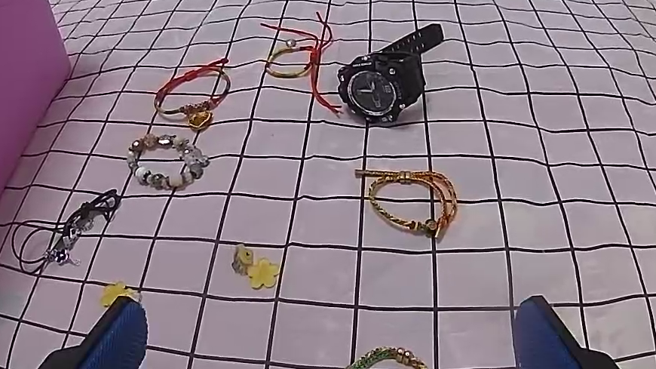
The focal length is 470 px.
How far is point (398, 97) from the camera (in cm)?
34.5
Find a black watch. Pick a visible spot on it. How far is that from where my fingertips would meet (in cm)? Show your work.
Where the fingertips would meet: at (334, 312), depth ≈ 12.9 cm
Black watch: at (380, 84), depth ≈ 34.8 cm
Ahead = object depth - fingertip depth = 34.8 - 12.9 = 21.9 cm
Right of the fingertips ≈ 3.7 cm
Down from the fingertips ≈ -11.3 cm
Total distance = √(ahead² + right² + down²) = √(21.9² + 3.7² + (-11.3)²) = 24.9 cm
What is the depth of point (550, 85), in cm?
37.6
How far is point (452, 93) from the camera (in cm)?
37.7
